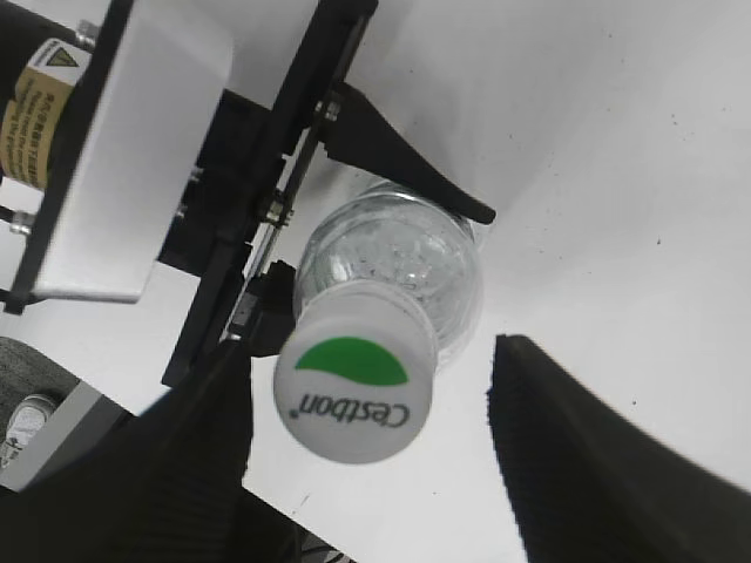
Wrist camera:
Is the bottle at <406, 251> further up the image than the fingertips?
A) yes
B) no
A
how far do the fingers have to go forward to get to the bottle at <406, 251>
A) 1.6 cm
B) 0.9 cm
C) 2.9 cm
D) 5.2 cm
D
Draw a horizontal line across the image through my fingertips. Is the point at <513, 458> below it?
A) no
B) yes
B
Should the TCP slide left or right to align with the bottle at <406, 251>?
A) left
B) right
B
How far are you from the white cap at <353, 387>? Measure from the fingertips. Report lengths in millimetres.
14 mm
